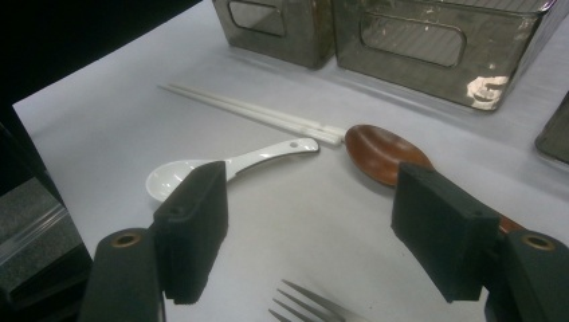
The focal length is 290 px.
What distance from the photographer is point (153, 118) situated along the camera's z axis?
1.019ft

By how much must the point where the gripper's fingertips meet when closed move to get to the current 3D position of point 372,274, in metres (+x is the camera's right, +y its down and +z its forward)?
(0.042, 0.059, 0.054)

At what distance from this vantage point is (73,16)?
0.729 metres

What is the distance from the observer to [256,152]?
0.752ft

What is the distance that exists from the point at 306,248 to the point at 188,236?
127 millimetres

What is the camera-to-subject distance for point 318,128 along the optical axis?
0.250m

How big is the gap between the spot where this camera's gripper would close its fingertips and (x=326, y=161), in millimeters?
116

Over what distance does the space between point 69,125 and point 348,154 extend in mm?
323

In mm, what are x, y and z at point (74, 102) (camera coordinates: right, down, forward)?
(-266, -74, 368)

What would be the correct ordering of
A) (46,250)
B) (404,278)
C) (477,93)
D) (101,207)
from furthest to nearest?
(46,250) > (101,207) > (477,93) > (404,278)

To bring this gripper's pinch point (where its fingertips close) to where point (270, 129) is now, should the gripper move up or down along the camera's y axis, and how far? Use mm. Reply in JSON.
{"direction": "up", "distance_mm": 35}

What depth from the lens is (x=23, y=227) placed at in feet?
3.918

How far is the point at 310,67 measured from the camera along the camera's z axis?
0.306 m

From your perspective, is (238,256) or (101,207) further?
(101,207)

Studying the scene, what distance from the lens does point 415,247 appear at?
89 mm

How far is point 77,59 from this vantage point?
2.577 feet

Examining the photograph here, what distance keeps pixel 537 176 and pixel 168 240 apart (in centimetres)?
22.0

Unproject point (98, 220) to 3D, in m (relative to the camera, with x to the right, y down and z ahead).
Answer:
(-0.151, 0.049, 0.236)

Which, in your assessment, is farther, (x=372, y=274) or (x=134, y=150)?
(x=134, y=150)

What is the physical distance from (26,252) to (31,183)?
1.302 ft

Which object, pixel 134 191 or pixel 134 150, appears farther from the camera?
pixel 134 150

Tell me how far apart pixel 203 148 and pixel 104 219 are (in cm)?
9.9

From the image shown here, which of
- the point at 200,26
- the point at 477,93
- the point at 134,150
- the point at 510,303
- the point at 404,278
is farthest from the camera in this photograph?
the point at 200,26

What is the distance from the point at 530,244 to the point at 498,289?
1.2 centimetres

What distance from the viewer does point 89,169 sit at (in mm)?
280

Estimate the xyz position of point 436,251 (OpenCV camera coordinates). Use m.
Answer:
(0.041, 0.024, 0.078)

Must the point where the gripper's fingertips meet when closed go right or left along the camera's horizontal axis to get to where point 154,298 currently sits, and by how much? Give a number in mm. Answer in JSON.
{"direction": "left", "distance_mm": 32}
